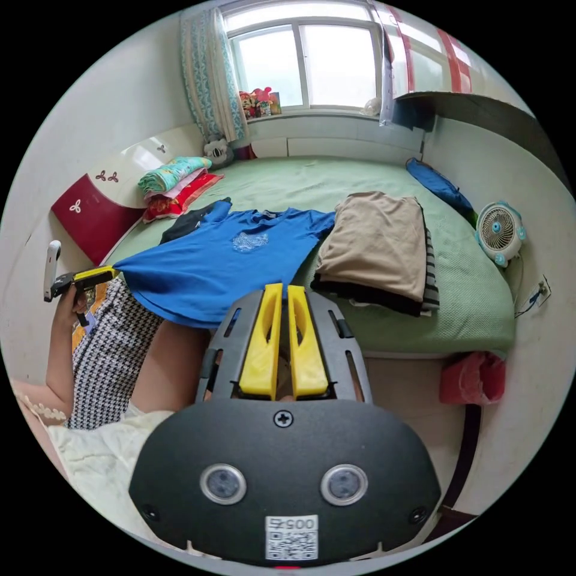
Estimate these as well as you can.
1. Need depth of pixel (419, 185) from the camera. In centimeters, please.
87.5 centimeters
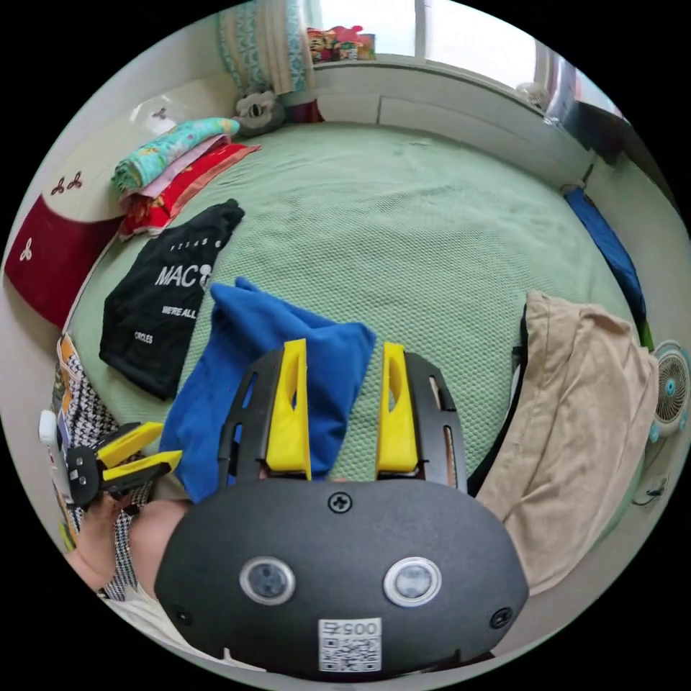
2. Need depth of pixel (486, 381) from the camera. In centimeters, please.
22.7 centimeters
